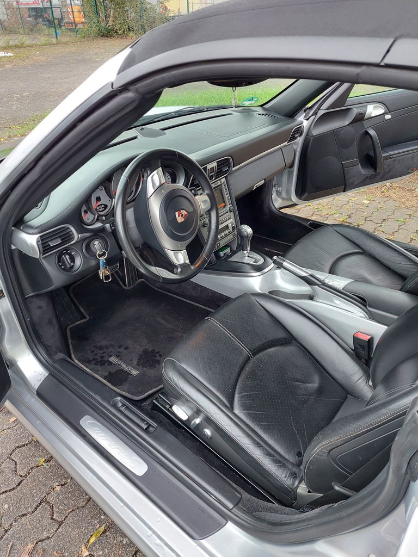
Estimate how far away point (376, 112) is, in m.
2.115
